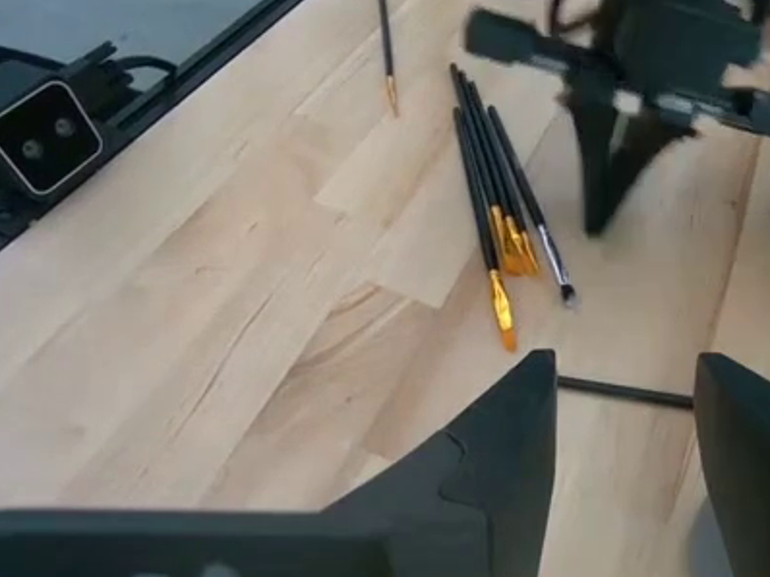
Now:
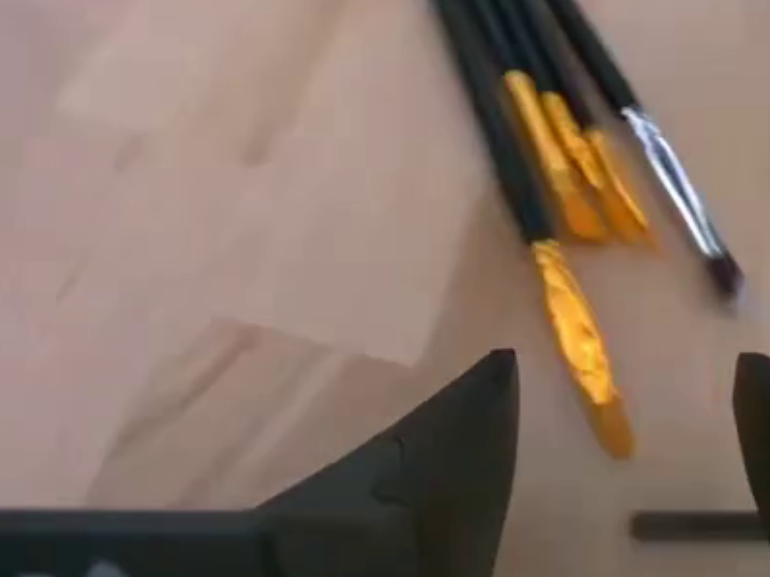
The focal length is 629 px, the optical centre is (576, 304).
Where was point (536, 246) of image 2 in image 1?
[492, 272]
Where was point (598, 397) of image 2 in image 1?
[504, 327]
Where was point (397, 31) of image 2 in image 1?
[450, 184]
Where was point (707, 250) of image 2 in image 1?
[562, 282]
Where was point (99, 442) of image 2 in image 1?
[322, 312]
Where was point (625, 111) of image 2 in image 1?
[539, 226]
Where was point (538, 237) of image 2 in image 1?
[493, 268]
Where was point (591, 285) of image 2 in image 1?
[511, 290]
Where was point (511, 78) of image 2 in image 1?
[493, 209]
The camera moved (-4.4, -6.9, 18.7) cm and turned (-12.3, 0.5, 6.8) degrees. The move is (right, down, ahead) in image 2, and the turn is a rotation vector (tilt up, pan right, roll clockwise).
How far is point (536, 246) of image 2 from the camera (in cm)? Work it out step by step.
Match in image 1: (492, 272)
Lens distortion: small
With the camera's turn undone = (492, 272) rotated by (12.3, -0.5, -6.8) degrees = (472, 144)
Shift in y = 144 - 246 = -102 px
Pixels from centre = 144 - 304 = -160 px
Depth = (focal length * move down - pixels from centre * move ahead) / shift = (629 * (-6.9) - (-160) * 18.7) / (-102) = (-4340.1 - (-2992)) / (-102) = -1348.1 / (-102) = 13.2 cm
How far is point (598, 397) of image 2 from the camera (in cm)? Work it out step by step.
Match in image 1: (504, 327)
Lens distortion: small
With the camera's turn undone = (504, 327) rotated by (12.3, -0.5, -6.8) degrees = (493, 200)
Shift in y = 200 - 397 = -197 px
Pixels from centre = 200 - 304 = -104 px
Depth = (focal length * move down - pixels from centre * move ahead) / shift = (629 * (-6.9) - (-104) * 18.7) / (-197) = (-4340.1 - (-1944.8)) / (-197) = -2395.3 / (-197) = 12.2 cm
